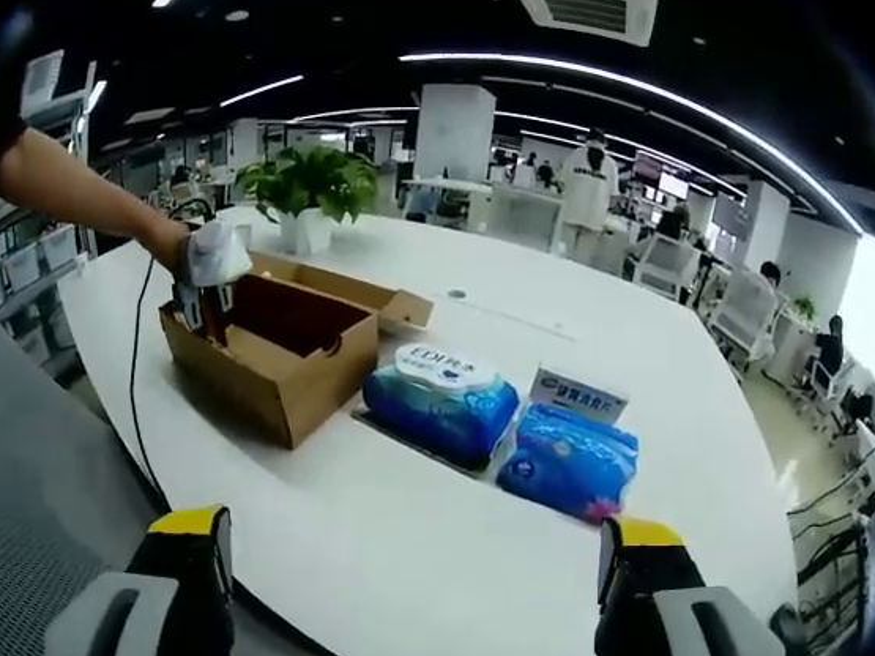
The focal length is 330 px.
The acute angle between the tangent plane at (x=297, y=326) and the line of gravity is 9°.
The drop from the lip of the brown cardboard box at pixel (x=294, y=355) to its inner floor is 3.4in.
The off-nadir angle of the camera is 61°.
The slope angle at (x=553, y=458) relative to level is 52°.
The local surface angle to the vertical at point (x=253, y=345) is 89°.
